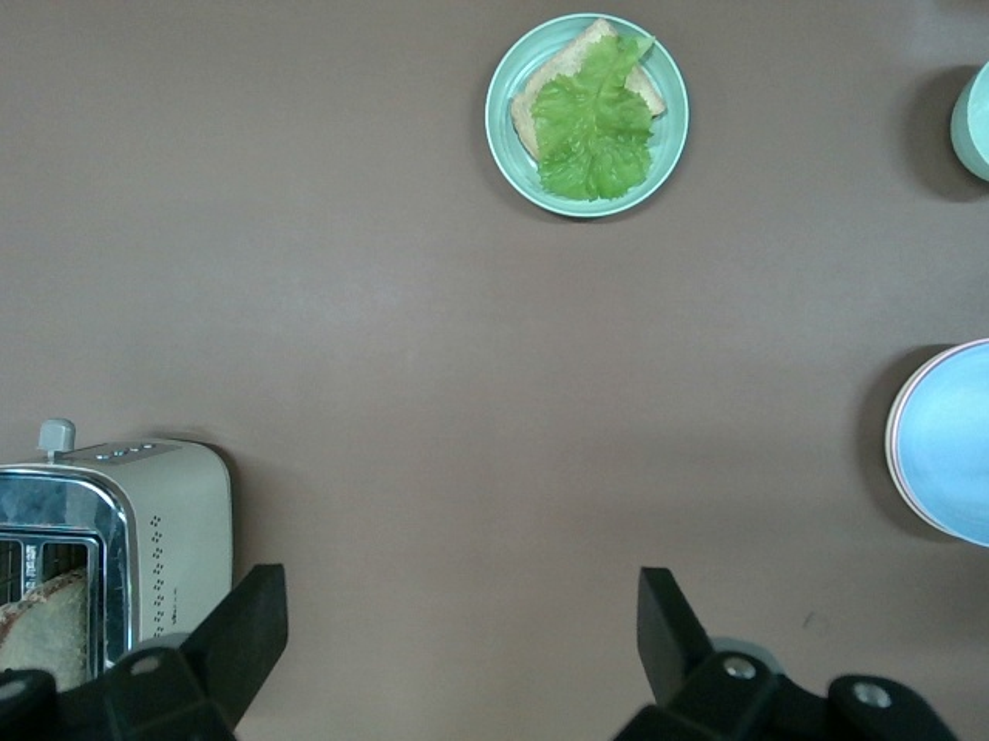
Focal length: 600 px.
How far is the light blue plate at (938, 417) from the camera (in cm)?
57.9
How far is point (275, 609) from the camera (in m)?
0.146
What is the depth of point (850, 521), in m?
0.605
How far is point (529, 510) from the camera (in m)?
0.613
